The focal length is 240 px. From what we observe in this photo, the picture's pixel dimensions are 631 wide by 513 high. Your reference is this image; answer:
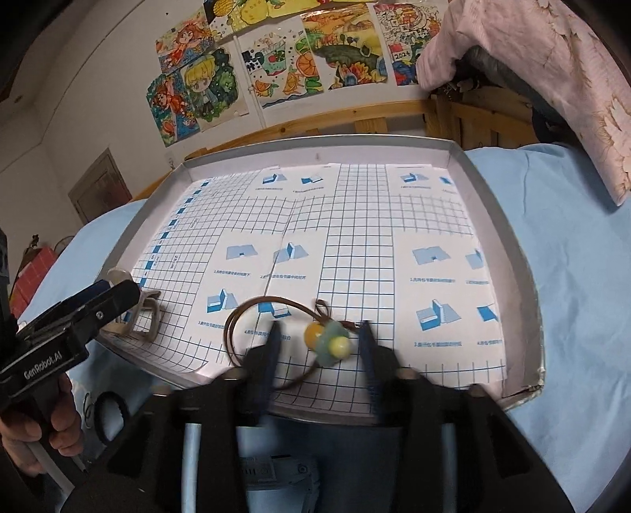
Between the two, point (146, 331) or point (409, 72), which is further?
point (409, 72)

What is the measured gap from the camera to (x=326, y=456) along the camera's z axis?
9.5 centimetres

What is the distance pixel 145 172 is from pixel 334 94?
1.095 m

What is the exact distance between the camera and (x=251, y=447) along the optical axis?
104mm

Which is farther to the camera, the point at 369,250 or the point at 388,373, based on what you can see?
the point at 369,250

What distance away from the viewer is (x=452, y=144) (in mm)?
209

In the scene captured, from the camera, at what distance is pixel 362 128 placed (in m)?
0.803

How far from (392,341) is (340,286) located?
0.050m

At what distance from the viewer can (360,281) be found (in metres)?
0.158

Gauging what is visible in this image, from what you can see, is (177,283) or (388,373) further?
(177,283)

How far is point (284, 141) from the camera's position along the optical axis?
0.844 ft

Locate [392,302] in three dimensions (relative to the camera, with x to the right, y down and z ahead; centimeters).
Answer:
(4.7, 2.2, 14.4)

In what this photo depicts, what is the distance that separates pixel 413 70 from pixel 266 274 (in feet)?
3.174

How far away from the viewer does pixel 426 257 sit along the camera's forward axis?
160mm

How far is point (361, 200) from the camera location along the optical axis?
0.686ft

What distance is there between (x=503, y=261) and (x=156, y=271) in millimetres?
291

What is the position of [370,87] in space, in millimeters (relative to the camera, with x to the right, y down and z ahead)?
(201, -680, 725)
